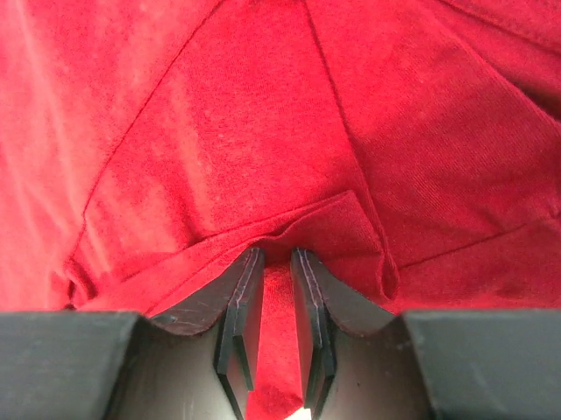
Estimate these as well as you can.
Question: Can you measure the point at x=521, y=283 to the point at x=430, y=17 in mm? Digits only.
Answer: 94

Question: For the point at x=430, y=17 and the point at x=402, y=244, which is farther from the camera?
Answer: point at x=402, y=244

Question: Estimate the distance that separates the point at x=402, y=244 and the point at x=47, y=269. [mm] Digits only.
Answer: 190

